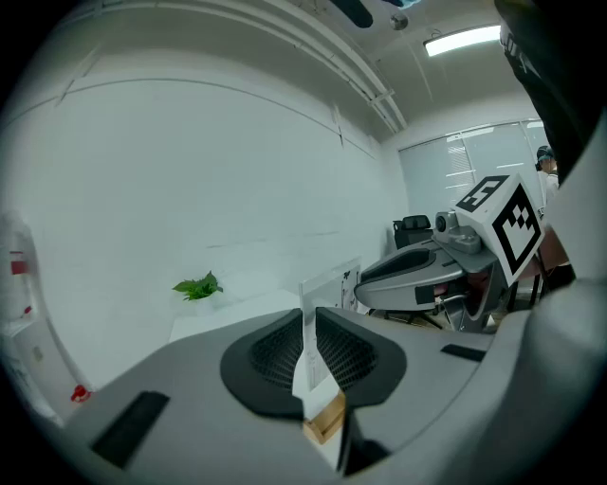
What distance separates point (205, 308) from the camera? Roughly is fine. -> 51 centimeters from the camera.
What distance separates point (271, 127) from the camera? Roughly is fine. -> 83 centimeters from the camera.
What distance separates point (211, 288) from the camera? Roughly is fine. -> 55 centimeters from the camera.
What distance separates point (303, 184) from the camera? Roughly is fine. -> 98 centimeters from the camera.
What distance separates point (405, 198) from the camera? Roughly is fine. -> 195 centimeters from the camera.
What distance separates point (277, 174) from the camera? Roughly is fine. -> 86 centimeters from the camera.
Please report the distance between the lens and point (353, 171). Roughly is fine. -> Approximately 142 centimeters.
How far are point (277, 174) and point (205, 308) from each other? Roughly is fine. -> Roughly 84 centimeters in a straight line.
